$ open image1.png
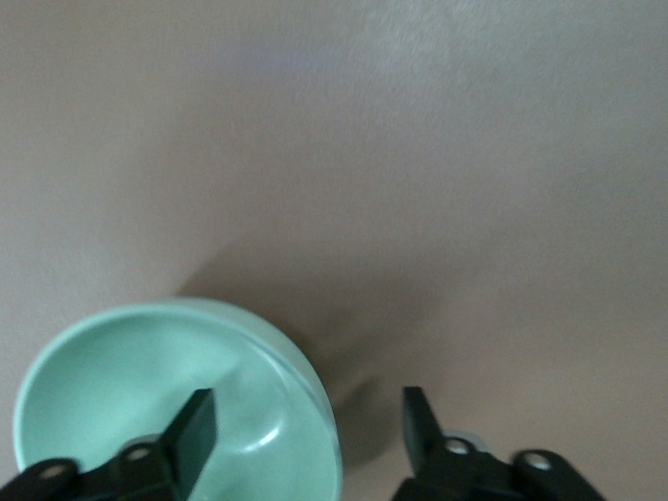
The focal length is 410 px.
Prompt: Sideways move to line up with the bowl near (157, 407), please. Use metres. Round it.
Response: left by 0.07 meters

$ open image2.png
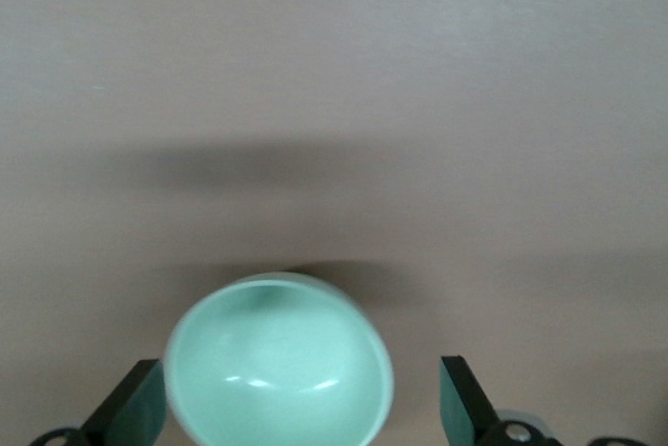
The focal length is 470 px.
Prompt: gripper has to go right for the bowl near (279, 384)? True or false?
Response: false

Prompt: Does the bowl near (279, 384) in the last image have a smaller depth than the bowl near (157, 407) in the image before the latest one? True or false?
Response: false

